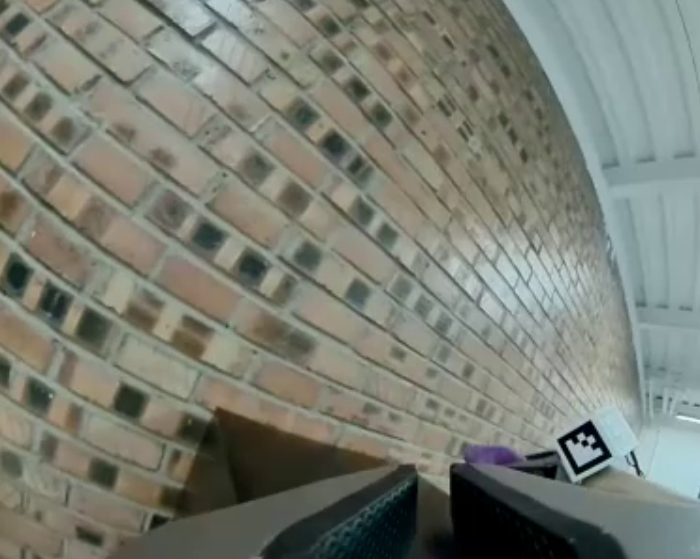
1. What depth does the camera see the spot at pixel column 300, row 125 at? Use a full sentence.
The spot at pixel column 300, row 125 sits 46 cm from the camera.
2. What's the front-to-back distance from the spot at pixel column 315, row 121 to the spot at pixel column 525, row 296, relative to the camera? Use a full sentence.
Seen from the camera, the spot at pixel column 525, row 296 lies further off than the spot at pixel column 315, row 121 by about 28 cm.
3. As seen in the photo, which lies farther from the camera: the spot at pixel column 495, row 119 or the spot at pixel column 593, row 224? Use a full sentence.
Depth comparison of the spot at pixel column 495, row 119 and the spot at pixel column 593, row 224: the farther is the spot at pixel column 593, row 224.
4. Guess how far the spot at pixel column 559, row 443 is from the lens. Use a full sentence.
The spot at pixel column 559, row 443 appears at a camera distance of 24 cm.
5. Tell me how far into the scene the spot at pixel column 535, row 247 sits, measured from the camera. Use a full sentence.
Looking through the camera, the spot at pixel column 535, row 247 is about 78 cm away.
